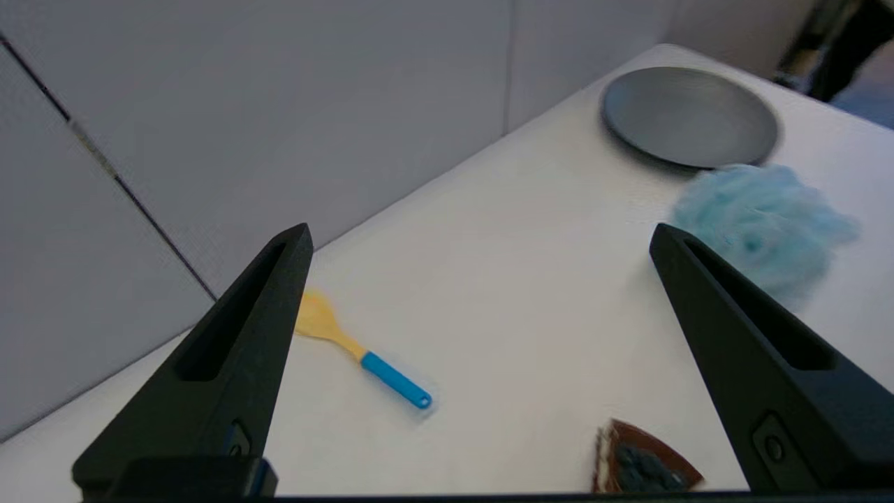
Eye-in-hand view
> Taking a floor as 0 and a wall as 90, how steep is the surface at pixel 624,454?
13°
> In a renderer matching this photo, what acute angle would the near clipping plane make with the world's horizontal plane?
39°
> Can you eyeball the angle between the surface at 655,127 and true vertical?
88°
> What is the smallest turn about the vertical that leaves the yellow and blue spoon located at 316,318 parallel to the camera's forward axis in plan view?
43°
